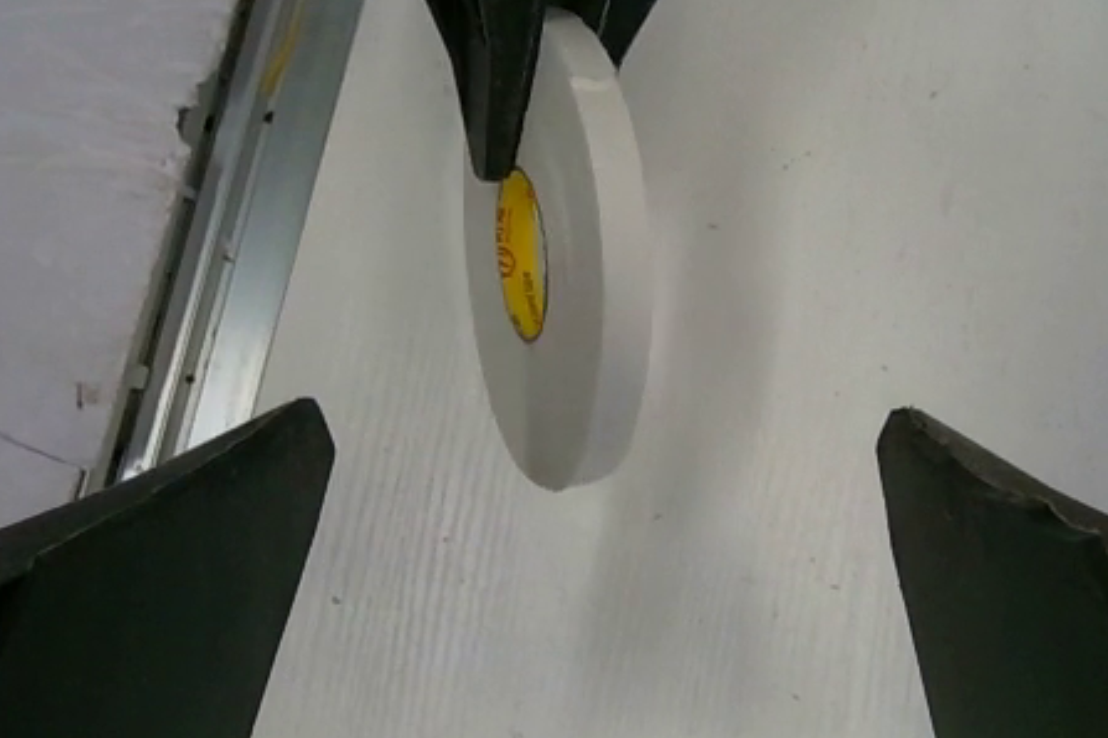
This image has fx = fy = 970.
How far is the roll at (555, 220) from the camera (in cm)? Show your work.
Real span ≈ 9.1 cm
Edges: (541, 44), (577, 483)
Apparent span = √((577 - 541)² + (483 - 44)²) = 440 px
Distance from the camera = focal length × real span / apparent span = 970 × 9.1 / 440 = 20.1 cm
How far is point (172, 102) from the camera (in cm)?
32.9
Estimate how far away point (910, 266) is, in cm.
31.9
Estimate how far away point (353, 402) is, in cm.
31.0
